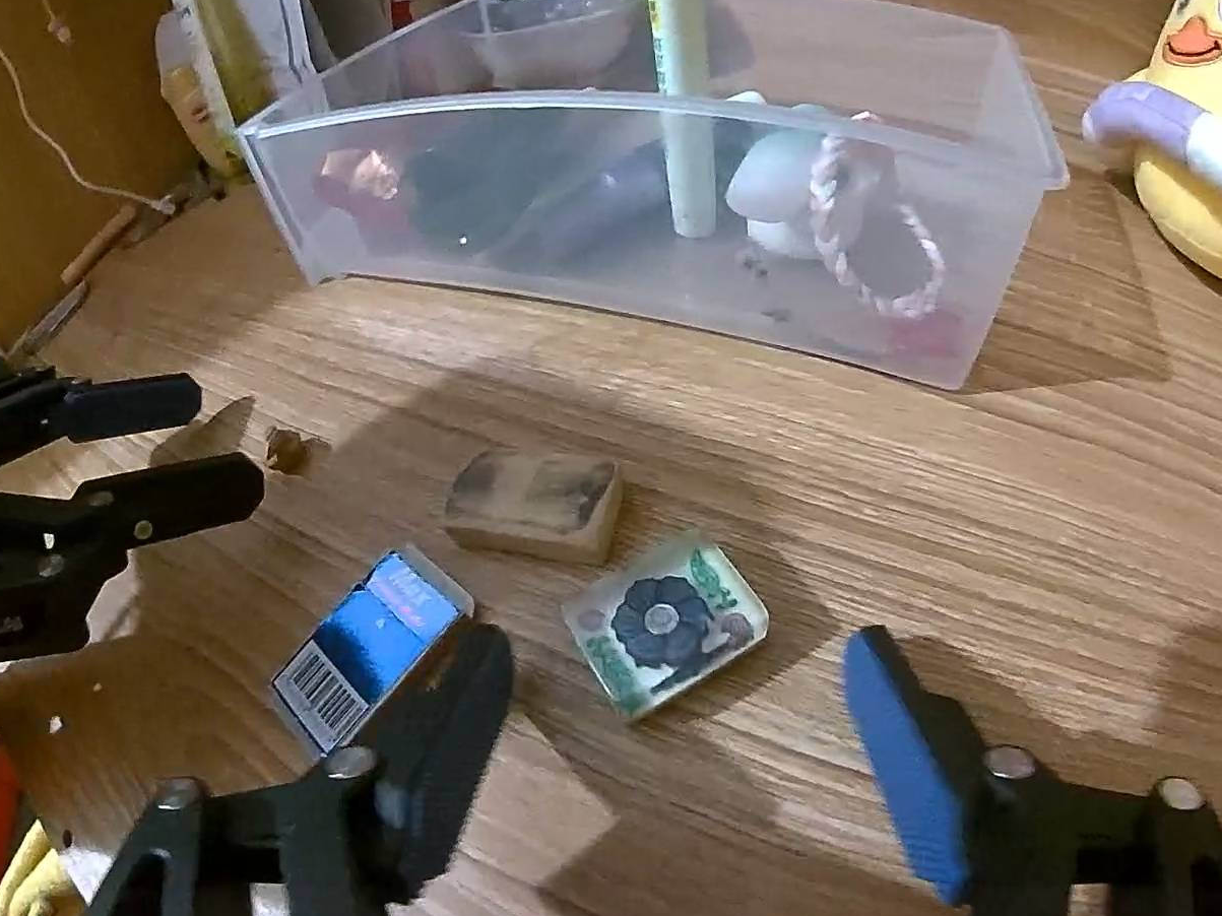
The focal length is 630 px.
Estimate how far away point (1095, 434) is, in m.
0.153
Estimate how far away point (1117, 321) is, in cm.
18.1
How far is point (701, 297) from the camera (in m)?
0.172
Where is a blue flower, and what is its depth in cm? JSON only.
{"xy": [660, 622], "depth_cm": 12.0}
